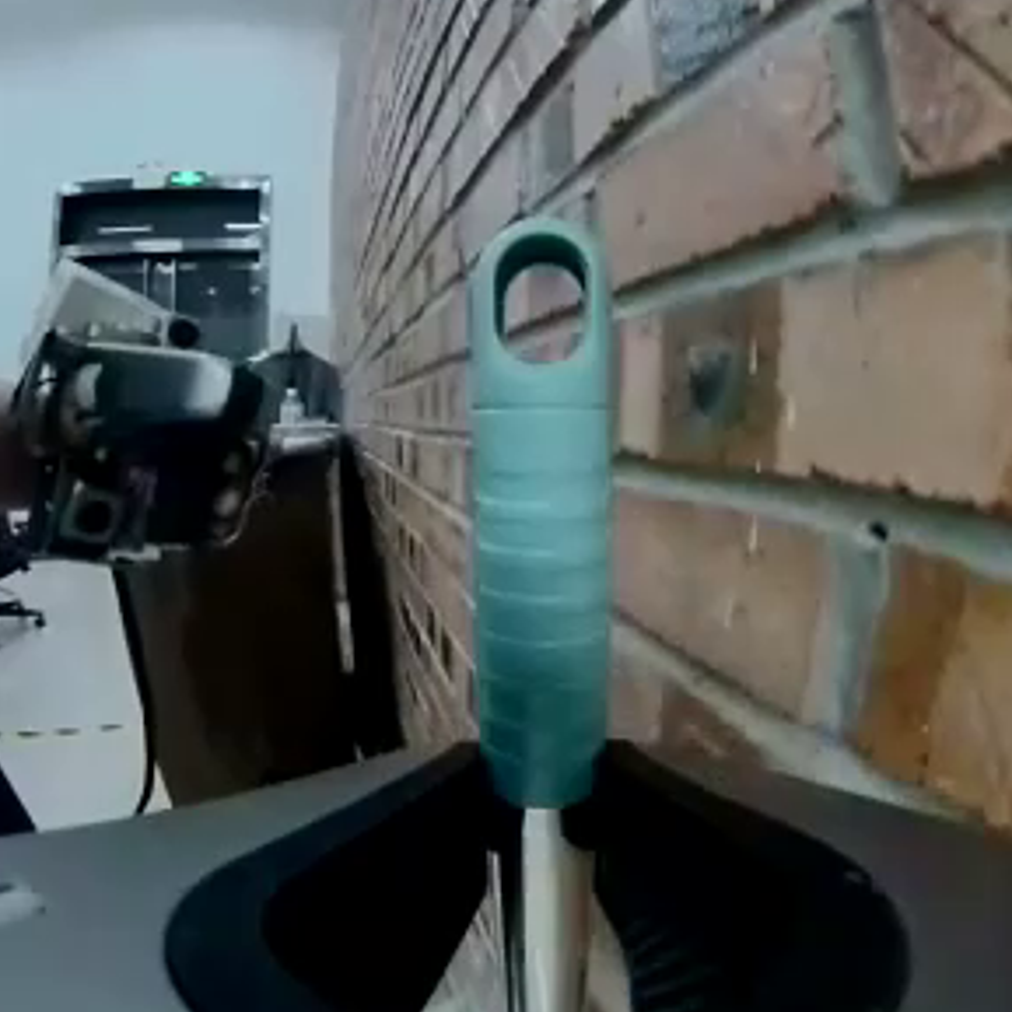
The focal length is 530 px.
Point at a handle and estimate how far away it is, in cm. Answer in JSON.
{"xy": [541, 418], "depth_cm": 9.2}
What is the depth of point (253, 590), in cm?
83.9
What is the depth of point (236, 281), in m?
3.684
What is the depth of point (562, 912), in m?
0.097
